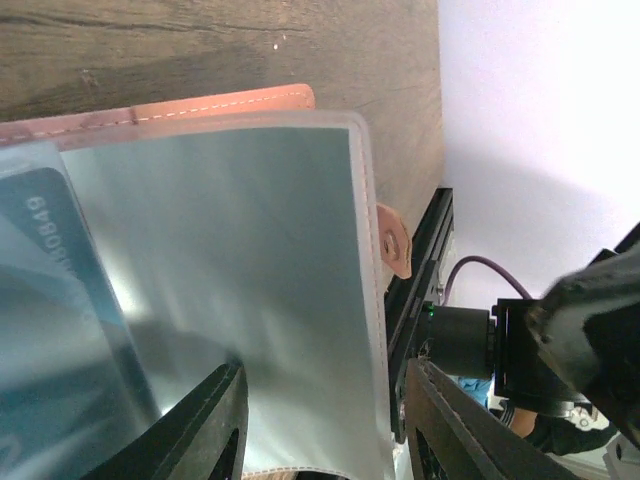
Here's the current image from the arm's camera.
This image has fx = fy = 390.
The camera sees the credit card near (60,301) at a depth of 0.06 m.
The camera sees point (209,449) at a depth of 0.07 m.
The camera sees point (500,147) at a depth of 0.56 m.
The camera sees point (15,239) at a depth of 0.06 m.
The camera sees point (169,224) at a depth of 0.08 m.
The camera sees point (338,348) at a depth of 0.08 m.
